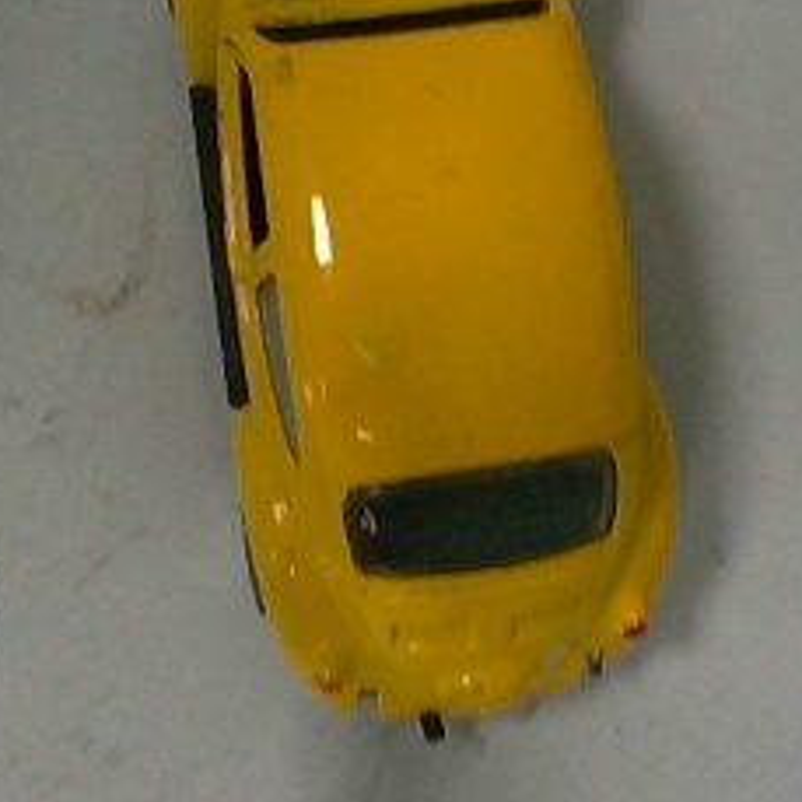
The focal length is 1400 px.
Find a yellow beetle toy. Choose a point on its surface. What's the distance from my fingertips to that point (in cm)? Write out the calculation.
Where the fingertips would meet: at (478, 519), depth ≈ 10.0 cm
Yellow beetle toy: at (415, 264), depth ≈ 13.1 cm
Forward = object depth − fingertip depth = 13.1 − 10.0 = 3.1 cm
Right of the fingertips ≈ -0.4 cm
Down from the fingertips ≈ -1.7 cm
Straight-line distance = √(forward² + right² + down²) = √(3.1² + (-0.4)² + (-1.7)²) = 3.6 cm
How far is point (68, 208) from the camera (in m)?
0.169
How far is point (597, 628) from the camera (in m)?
0.144
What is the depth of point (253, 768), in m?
0.157
